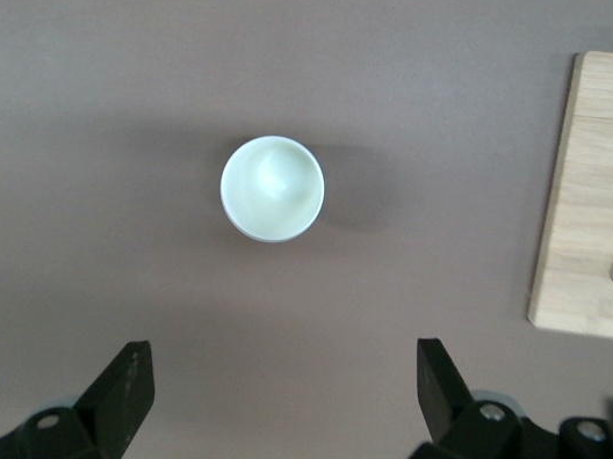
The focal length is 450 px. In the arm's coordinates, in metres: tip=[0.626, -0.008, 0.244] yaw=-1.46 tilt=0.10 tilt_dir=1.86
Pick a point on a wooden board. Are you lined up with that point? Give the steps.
Wooden board: pixel (608, 192)
Spot straight below the gripper: (326, 212)
Gap right in the picture ≈ 0.237 m
Gap up in the picture ≈ 0.021 m
Picture right, in the arm's axes = (cos(yaw), sin(yaw)) = (cos(-1.46), sin(-1.46)) = (0.111, -0.994)
Picture up, in the arm's axes = (-sin(yaw), cos(yaw)) = (0.994, 0.111)
Move = gap right × picture right + gap up × picture up = 0.237 × (0.111, -0.994) + 0.021 × (0.994, 0.111) = (0.047, -0.233) m
New position = tip + move = (0.626, -0.008) + (0.047, -0.233) = (0.673, -0.241) m
Distance to move = √(0.047² + (-0.233)²) = 0.238 m
Lined up (within 0.02 m)? 0.238 ≥ 0.02, so no
